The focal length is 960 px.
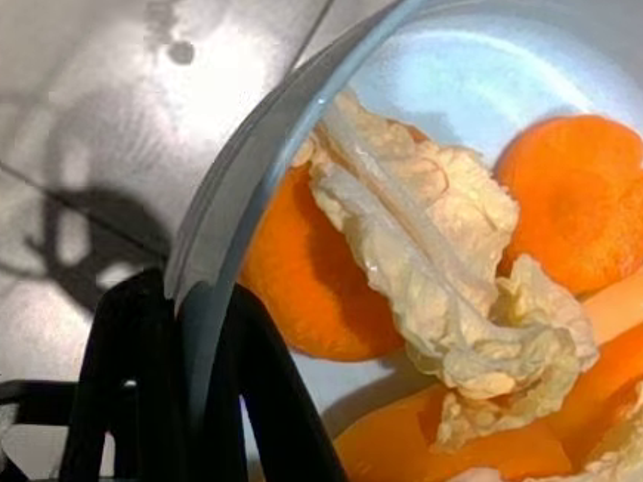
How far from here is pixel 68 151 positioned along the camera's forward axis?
0.747 meters

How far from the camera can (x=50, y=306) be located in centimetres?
75.4

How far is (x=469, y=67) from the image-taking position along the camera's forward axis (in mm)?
214

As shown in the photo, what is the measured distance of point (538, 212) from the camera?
0.217 meters

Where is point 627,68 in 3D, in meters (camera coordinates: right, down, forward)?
(0.060, -0.034, 0.220)

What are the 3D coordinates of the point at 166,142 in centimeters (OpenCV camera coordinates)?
(-12.5, -7.8, 76.4)

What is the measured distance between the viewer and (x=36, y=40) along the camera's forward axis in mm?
734

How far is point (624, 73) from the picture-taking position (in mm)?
221

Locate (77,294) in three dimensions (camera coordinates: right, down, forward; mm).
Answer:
(-198, 43, 759)

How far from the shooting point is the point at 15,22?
2.391ft

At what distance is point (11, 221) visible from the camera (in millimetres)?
741

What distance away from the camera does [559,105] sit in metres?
0.224
